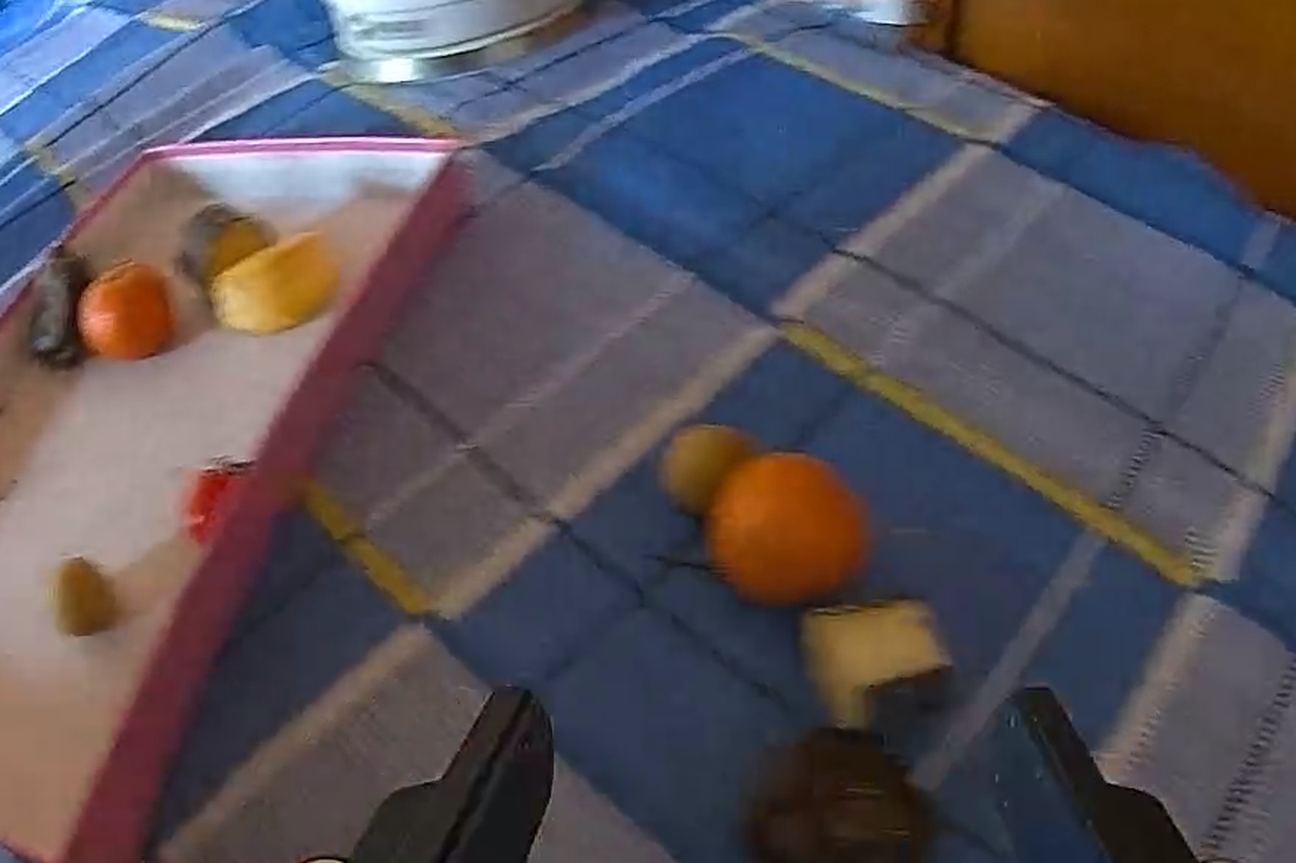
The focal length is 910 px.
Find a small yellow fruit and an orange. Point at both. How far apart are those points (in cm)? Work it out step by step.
Small yellow fruit: at (703, 451), depth ~ 26.0 cm
Orange: at (785, 519), depth ~ 23.4 cm
Offset across the image ~ 2.9 cm
Depth offset = 26.0 - 23.4 = 2.6 cm
Total distance = sqrt(offset across the image**2 + depth offset**2) = sqrt(2.9**2 + 2.6**2) = 3.9 cm
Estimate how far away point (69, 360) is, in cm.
29.6
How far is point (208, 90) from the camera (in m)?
0.437
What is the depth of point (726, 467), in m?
0.258
